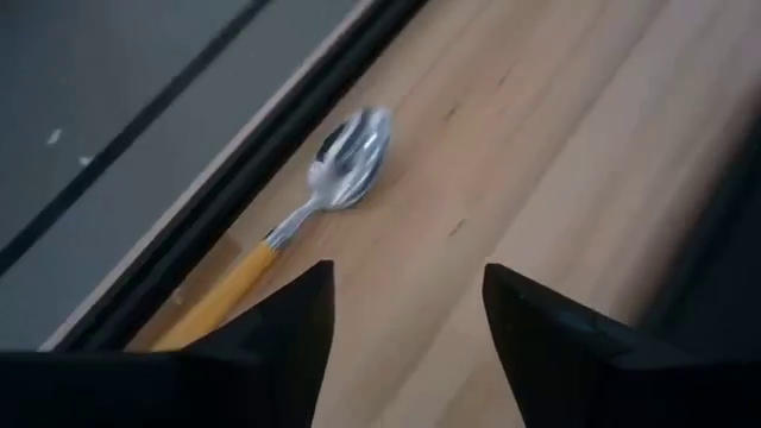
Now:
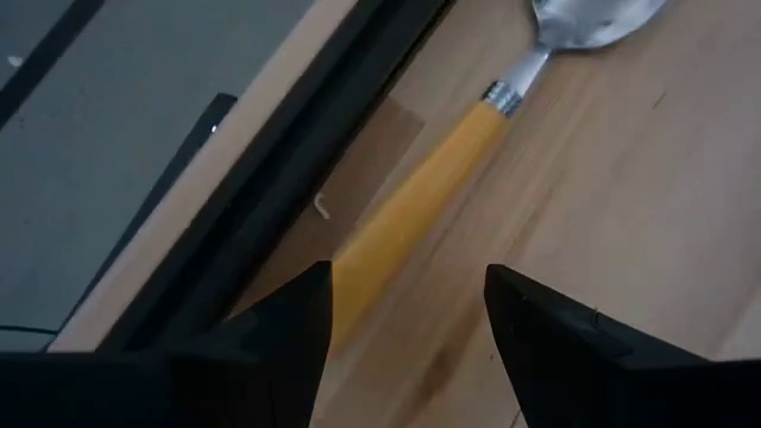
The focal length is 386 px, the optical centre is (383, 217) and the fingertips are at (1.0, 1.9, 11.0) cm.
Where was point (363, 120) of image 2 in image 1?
[207, 245]
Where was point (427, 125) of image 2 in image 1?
[242, 252]
